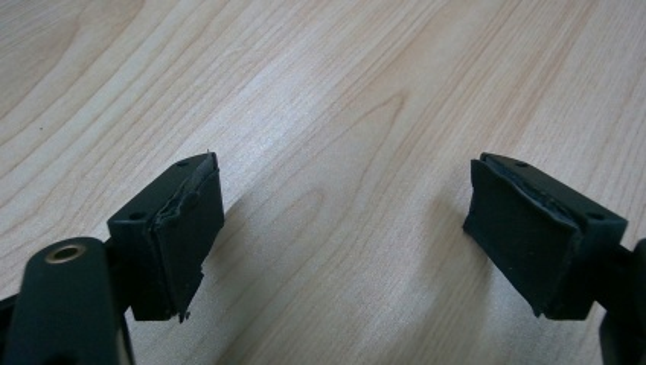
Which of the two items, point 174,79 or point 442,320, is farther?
point 174,79

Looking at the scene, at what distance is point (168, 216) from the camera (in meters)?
0.063

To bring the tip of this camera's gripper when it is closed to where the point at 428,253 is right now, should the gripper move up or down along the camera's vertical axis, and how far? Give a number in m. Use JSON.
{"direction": "down", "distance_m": 0.019}

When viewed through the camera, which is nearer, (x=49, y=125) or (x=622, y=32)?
(x=49, y=125)

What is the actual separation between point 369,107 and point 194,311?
87mm

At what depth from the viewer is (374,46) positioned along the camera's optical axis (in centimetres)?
13.2

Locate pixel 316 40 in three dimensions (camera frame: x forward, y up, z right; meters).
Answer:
(0.133, 0.058, -0.003)

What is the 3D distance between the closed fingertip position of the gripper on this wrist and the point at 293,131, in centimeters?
2.9

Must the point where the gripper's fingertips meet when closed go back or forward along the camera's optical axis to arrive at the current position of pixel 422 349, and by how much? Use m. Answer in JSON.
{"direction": "back", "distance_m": 0.025}

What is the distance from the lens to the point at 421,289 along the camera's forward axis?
0.093 m

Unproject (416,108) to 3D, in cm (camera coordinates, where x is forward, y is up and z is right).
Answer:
(12.0, 2.7, 3.4)

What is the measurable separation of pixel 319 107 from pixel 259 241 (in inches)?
2.06

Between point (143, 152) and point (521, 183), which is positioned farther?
point (143, 152)

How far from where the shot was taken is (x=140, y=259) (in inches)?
2.40

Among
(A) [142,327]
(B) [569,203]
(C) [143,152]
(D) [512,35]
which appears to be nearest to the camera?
(B) [569,203]

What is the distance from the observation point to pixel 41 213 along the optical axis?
10.3 cm

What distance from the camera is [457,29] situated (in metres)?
0.136

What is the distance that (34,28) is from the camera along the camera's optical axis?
0.444 feet

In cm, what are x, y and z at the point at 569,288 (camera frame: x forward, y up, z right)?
(6.7, -2.2, 5.0)

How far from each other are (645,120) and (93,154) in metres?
0.194

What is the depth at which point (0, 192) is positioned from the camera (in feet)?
0.345

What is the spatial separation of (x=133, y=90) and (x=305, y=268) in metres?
0.092

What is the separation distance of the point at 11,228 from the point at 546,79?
7.49 inches

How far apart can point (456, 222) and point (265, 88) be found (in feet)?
0.266

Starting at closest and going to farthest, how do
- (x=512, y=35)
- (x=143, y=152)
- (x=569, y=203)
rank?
(x=569, y=203)
(x=143, y=152)
(x=512, y=35)

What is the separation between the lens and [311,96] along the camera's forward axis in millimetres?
122

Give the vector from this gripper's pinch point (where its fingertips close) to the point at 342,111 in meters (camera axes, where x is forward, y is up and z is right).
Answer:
(0.007, 0.027, -0.003)
